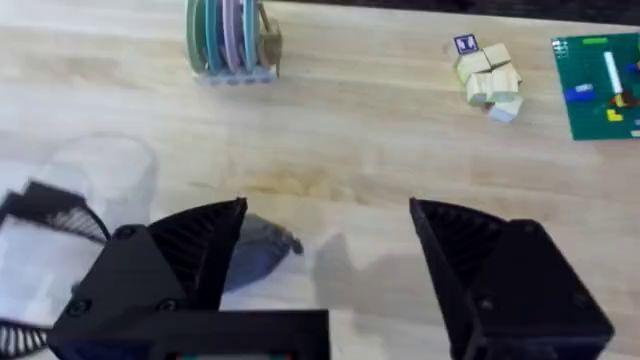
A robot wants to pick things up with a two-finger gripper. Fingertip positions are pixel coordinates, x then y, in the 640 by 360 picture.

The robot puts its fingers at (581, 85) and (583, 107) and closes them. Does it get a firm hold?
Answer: Yes

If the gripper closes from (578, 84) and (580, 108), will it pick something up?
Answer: Yes

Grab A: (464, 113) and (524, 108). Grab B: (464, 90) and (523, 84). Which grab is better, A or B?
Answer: B

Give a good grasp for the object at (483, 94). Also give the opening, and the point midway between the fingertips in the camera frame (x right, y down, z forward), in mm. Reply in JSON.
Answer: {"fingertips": [[461, 92], [524, 77]], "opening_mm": 87, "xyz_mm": [225, -120, 488]}

